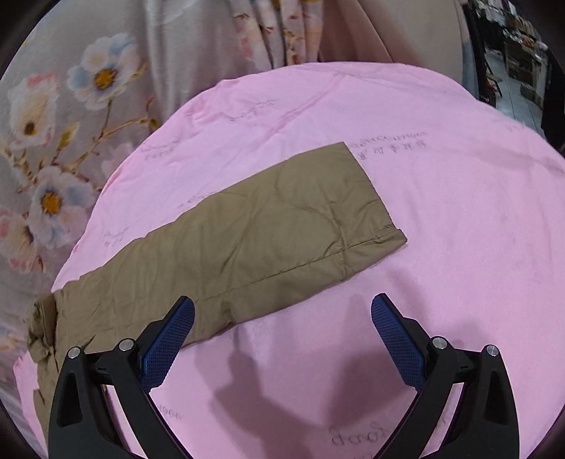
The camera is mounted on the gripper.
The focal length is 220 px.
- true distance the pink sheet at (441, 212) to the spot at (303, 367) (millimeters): 124
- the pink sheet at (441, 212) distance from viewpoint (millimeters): 113
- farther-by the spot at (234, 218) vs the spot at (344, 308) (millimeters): 63
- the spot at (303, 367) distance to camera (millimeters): 99
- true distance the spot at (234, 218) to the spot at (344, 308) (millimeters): 109
